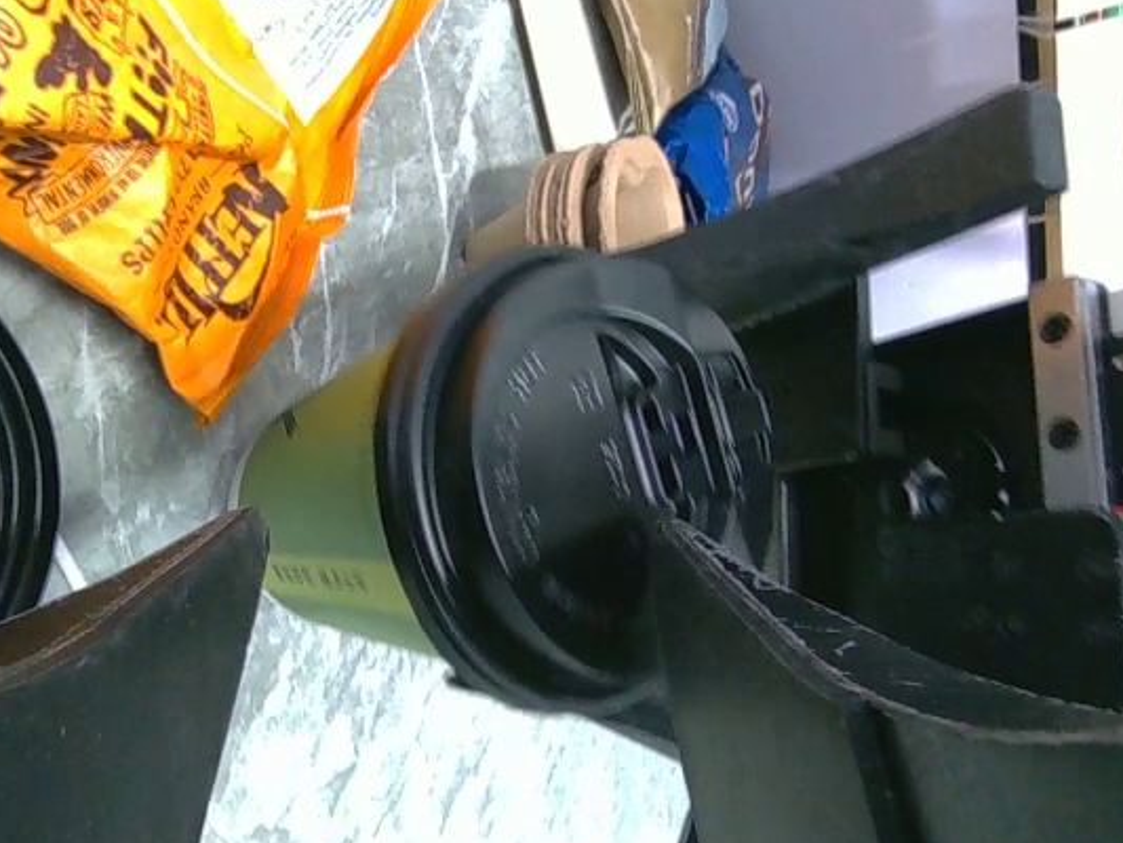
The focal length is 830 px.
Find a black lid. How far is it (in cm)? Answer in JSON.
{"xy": [584, 399], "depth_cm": 14.7}
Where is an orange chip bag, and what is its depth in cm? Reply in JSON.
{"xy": [60, 76], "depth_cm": 14.4}
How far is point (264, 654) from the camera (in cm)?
23.2
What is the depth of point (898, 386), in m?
0.190
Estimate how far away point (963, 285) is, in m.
0.670
